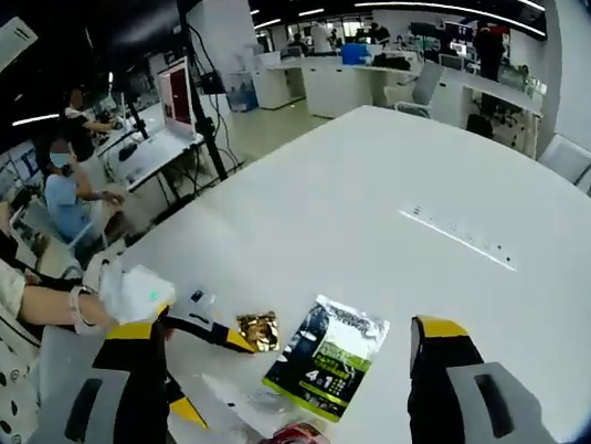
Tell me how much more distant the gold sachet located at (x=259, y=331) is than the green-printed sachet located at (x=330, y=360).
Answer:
47 mm.
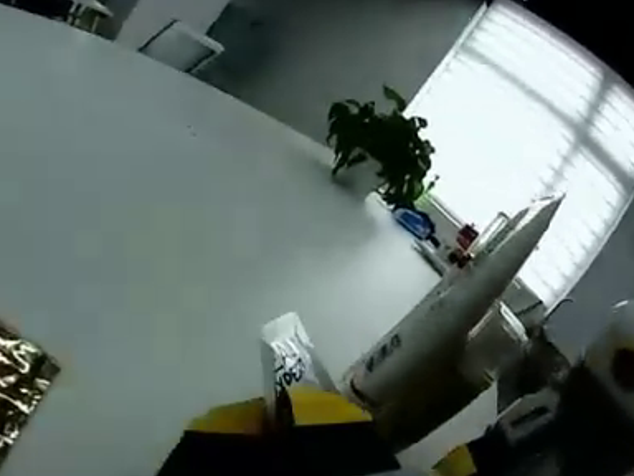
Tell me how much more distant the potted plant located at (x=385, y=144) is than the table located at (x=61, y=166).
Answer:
726 mm.
